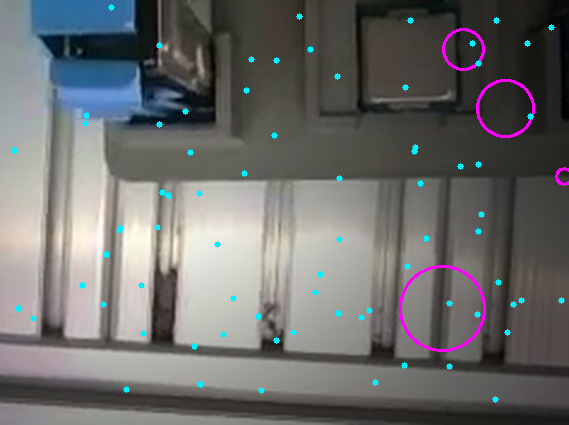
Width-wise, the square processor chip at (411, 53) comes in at 0.034 m.
